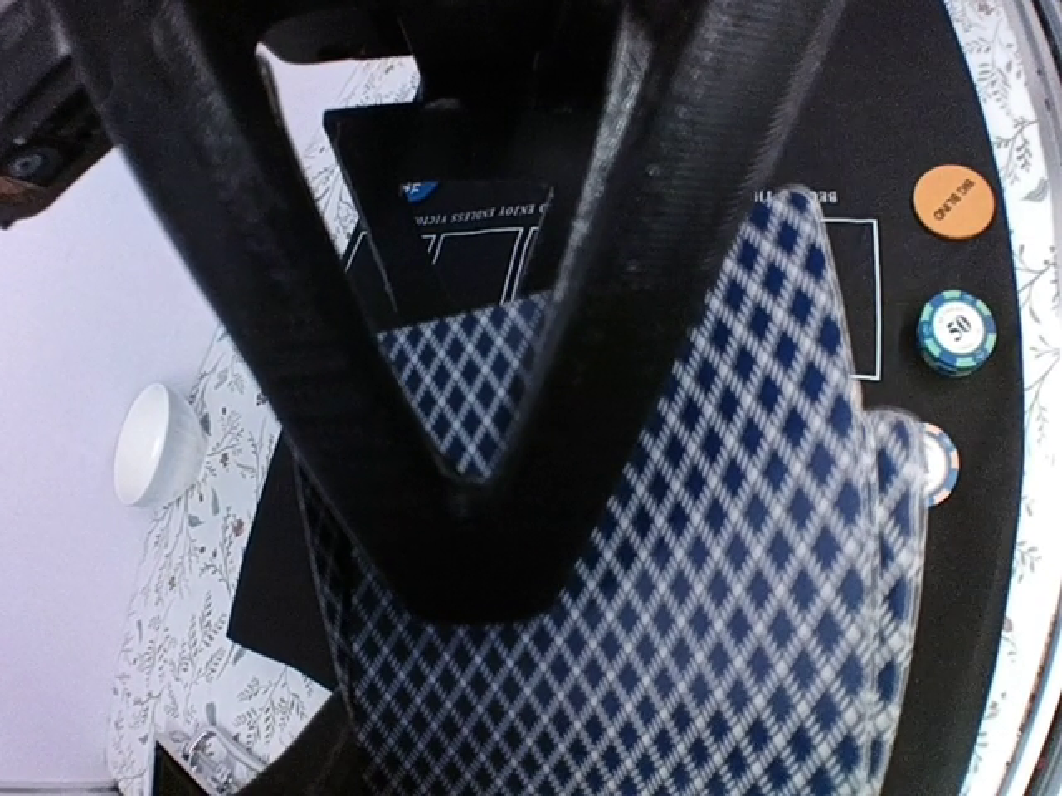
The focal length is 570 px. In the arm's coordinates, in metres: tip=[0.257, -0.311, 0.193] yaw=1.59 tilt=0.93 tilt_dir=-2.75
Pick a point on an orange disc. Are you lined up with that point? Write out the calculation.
Orange disc: pixel (953, 194)
Going straight down, the gripper lands at: (699, 631)
Error right in the image ≈ 0.180 m
Error up in the image ≈ 0.205 m
Image right, in the arm's axes = (cos(yaw), sin(yaw)) = (cos(1.59), sin(1.59)) = (-0.019, 1.000)
Image up, in the arm's axes = (-sin(yaw), cos(yaw)) = (-1.000, -0.019)
Move = error right × image right + error up × image up = 0.180 × (-0.019, 1.000) + 0.205 × (-1.000, -0.019) = (-0.208, 0.176) m
Target = tip + move = (0.257, -0.311) + (-0.208, 0.176) = (0.049, -0.135) m
Distance to move = √((-0.208)² + 0.176²) = 0.272 m
Lined up (within 0.02 m)? 0.272 ≥ 0.02, so no
